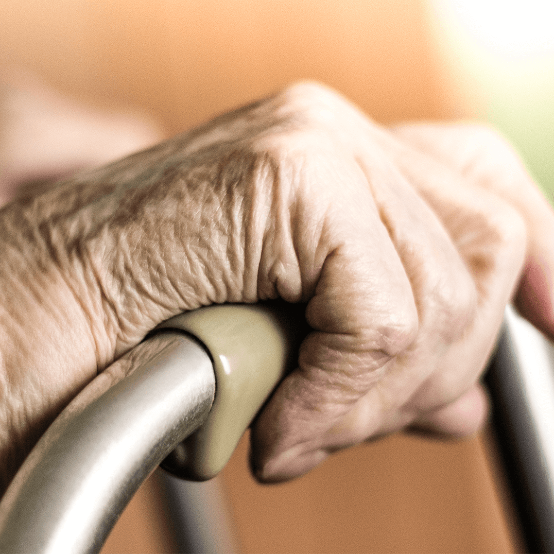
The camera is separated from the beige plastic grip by 199 millimeters.
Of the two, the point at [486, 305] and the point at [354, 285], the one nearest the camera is the point at [354, 285].
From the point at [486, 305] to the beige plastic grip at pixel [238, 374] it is 90 millimeters.
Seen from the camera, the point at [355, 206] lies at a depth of 209 millimeters.
